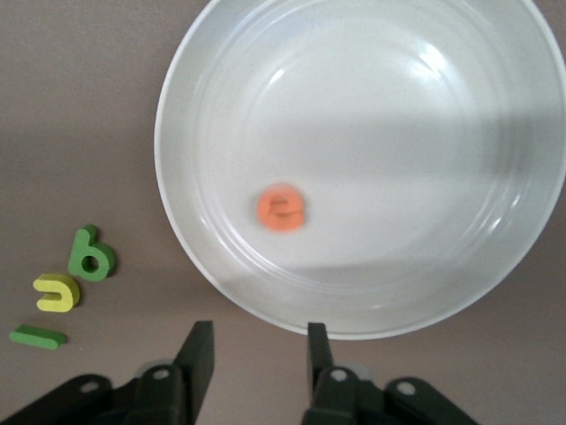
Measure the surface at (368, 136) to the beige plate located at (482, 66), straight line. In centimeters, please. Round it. 6 cm
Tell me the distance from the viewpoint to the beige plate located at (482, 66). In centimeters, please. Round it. 18 cm
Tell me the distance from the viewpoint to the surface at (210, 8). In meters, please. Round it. 0.16 m
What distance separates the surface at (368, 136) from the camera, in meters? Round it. 0.20 m
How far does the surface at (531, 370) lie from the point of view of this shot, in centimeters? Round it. 25 cm
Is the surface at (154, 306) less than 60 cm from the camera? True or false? true
